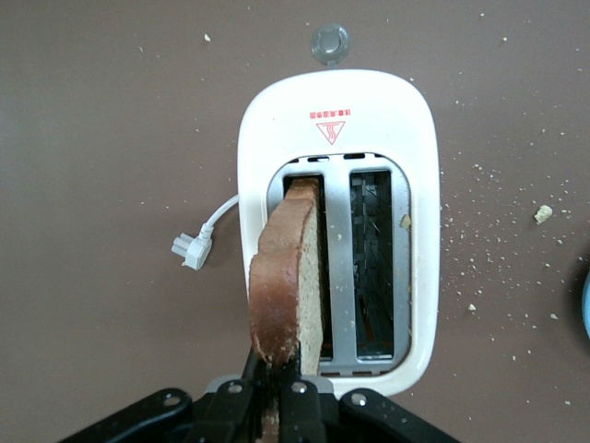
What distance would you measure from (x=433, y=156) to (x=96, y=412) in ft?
1.66

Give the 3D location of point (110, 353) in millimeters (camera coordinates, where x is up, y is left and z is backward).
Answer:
(-158, 233, -439)

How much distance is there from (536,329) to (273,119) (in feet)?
1.24

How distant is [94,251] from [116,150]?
121mm

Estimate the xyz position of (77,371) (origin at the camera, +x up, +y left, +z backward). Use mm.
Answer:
(-184, 279, -448)

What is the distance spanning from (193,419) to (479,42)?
0.39 metres

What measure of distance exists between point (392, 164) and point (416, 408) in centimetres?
33.9

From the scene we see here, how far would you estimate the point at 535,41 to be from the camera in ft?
1.12

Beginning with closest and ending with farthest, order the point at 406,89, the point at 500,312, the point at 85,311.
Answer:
the point at 406,89
the point at 500,312
the point at 85,311

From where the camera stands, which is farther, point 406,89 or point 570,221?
point 570,221

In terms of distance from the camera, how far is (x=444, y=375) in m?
0.41

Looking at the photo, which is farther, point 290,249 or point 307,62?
point 307,62

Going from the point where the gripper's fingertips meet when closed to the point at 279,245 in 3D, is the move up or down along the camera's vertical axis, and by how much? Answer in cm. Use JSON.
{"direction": "up", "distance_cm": 5.4}

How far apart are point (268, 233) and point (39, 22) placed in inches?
15.45

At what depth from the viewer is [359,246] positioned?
239 mm

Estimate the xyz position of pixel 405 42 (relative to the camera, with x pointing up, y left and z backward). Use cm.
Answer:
(18.0, -10.5, -34.9)

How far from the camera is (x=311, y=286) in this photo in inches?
7.23

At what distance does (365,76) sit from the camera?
0.690ft

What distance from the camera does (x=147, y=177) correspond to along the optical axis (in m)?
0.39

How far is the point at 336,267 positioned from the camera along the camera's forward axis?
0.23 m

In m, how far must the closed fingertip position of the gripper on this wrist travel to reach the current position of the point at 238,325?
0.27

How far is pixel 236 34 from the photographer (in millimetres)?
358

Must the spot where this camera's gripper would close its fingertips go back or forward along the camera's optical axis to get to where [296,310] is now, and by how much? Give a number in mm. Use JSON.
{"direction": "back", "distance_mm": 28}

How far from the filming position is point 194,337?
1.400 feet

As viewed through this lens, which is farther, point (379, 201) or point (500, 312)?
point (500, 312)

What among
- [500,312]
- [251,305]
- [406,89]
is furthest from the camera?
[500,312]

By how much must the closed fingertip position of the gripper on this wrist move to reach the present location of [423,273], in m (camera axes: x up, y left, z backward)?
(0.032, -0.090, -0.063)
